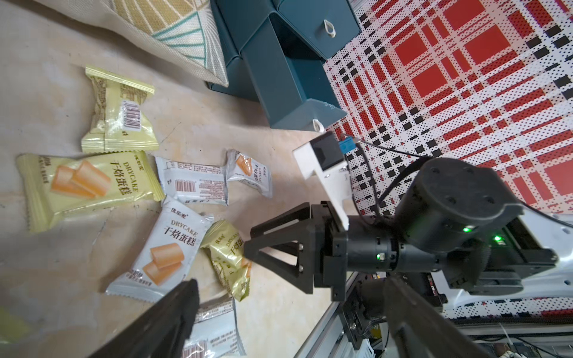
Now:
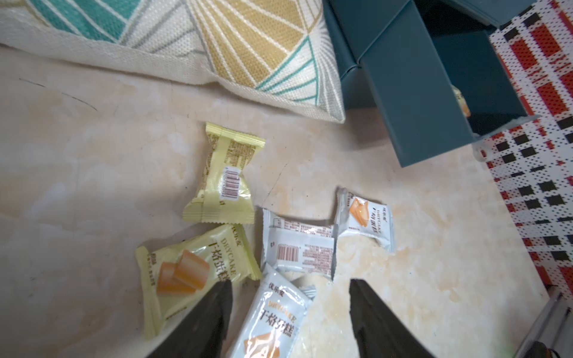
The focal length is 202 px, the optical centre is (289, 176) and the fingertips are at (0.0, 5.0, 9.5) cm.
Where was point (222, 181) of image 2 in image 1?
[121, 112]
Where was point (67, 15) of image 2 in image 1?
out of view
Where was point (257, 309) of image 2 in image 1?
[161, 226]
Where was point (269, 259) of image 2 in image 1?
[169, 192]
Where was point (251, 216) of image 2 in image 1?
[150, 147]
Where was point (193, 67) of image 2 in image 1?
[90, 1]
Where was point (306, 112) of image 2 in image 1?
[197, 73]
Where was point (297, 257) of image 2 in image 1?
[194, 189]
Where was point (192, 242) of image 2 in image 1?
[92, 157]
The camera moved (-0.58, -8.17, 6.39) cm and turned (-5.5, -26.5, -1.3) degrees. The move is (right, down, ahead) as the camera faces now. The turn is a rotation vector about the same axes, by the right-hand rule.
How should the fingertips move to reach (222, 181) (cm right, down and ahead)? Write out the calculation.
In image 1: (121, 112)
Lens distortion: small
Without the rotation = (121, 112) rotated by (5.5, 26.5, 1.3) degrees = (240, 104)
Parallax in y = 104 - 181 = -77 px
Pixels from centre = 104 - 176 = -72 px
Depth = (focal length × move down - pixels from centre × move ahead) / parallax = (202 × (-8.17) - (-72) × 6.39) / (-77) = (-1650.34 - (-460.08)) / (-77) = -1190.26 / (-77) = 15.5 cm
Right of the camera = (x - centre x) × depth / focal length = (222 - 289) × 15.5 / 202 = -5.1 cm
Down from the camera = (y - centre y) × depth / focal length = (181 - 176) × 15.5 / 202 = 0.4 cm
From the fingertips = (right, down, depth) - fingertips = (-5.1, 0.4, 15.5) - (0.0, 5.0, 9.5) = (-5.1, -4.6, 6.0) cm
Between the fingers? no
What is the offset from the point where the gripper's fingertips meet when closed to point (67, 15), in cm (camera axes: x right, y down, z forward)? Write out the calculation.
In image 1: out of view, so can't triangulate
Depth ≈ 9.9 cm
Right of the camera ≈ -10.9 cm
Down from the camera ≈ -7.5 cm
From the fingertips = (right, down, depth) - fingertips = (-10.9, -7.5, 9.9) - (0.0, 5.0, 9.5) = (-10.9, -12.5, 0.4) cm
Between the fingers? no
